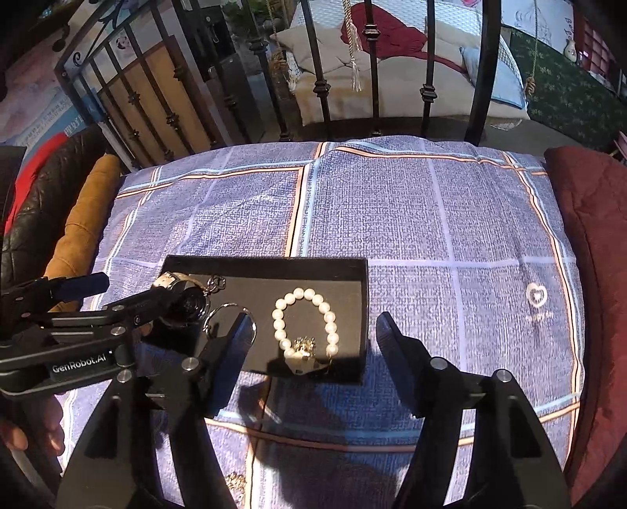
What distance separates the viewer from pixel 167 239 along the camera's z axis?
28.2cm

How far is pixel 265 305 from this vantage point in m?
0.219

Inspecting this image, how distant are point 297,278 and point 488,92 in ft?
1.688

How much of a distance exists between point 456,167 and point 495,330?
0.677 feet

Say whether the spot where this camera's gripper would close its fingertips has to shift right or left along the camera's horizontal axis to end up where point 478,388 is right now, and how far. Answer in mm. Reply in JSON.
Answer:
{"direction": "right", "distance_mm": 58}

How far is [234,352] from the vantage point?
0.092m

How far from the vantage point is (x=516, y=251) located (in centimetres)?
18.8

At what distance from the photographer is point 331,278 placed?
218 millimetres

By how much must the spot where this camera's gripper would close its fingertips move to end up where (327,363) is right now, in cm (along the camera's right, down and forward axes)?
(1.1, 5.4, 5.2)

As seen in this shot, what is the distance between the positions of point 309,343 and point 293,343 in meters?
0.014

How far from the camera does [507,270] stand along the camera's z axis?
7.26 inches

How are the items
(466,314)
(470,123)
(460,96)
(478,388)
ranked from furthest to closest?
(460,96) > (470,123) > (466,314) > (478,388)

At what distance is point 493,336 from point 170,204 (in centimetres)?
44.0

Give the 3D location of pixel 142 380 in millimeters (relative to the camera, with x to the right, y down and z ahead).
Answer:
(-61, 46, 62)

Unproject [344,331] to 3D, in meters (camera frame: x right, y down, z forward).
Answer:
(0.027, 0.066, 0.195)

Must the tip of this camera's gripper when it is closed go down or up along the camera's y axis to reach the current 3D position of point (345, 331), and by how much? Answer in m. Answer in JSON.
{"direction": "down", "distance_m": 0.030}

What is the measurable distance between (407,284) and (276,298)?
4.76 inches

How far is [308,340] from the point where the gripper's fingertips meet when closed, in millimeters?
74

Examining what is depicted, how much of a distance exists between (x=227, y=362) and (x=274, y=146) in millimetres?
356

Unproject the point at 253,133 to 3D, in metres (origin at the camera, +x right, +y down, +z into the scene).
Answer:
(-0.312, -0.636, 1.142)

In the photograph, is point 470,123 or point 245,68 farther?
point 245,68

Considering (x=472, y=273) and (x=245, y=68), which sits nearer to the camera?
(x=472, y=273)

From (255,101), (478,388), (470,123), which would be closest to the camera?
(478,388)

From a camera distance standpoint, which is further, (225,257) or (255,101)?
(255,101)

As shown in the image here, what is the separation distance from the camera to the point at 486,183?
0.776ft

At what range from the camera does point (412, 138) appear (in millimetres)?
307

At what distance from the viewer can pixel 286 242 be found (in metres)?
0.254
